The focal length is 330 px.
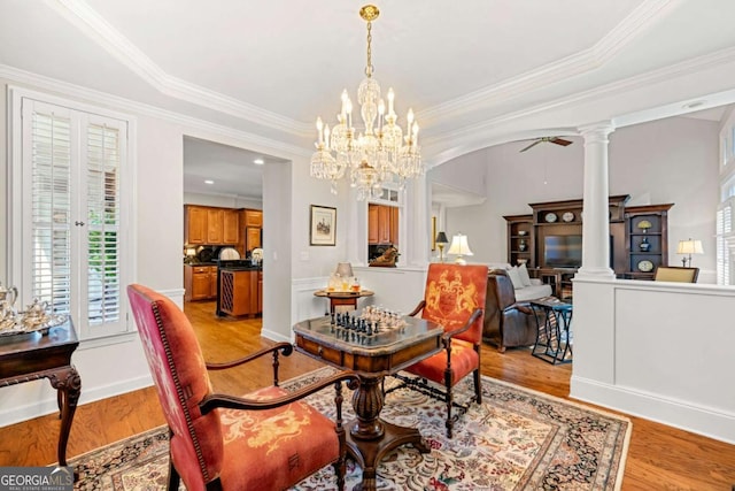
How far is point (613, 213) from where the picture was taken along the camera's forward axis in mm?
6984

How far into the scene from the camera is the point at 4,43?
6.89ft

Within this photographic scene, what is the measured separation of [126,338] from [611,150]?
29.9ft

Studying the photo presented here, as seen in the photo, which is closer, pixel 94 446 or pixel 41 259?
pixel 94 446

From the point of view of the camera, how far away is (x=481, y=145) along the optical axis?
3672 millimetres

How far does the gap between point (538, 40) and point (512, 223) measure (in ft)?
22.5

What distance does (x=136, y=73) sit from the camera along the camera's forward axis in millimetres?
2523

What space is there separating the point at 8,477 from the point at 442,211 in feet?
30.8

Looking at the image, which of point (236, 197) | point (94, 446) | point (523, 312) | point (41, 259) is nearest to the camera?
point (94, 446)

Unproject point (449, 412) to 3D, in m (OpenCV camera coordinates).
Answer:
(0.54, 1.11, 2.22)

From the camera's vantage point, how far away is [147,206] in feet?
9.91

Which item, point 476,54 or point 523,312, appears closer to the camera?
point 476,54

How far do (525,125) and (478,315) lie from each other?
189 centimetres

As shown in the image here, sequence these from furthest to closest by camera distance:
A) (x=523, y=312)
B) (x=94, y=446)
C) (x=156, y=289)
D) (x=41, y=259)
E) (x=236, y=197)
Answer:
1. (x=236, y=197)
2. (x=523, y=312)
3. (x=156, y=289)
4. (x=41, y=259)
5. (x=94, y=446)

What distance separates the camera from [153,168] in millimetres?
3051

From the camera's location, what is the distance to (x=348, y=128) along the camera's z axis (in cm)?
237

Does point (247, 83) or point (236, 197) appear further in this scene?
point (236, 197)

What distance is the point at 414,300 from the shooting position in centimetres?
398

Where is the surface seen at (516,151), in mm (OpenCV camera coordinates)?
(3854, -2440, 8680)

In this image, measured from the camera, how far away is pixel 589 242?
9.34 ft

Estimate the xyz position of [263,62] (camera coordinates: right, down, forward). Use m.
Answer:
(-0.80, -1.41, 2.59)

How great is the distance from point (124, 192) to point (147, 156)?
0.39 m

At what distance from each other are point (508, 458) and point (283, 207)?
11.4 ft
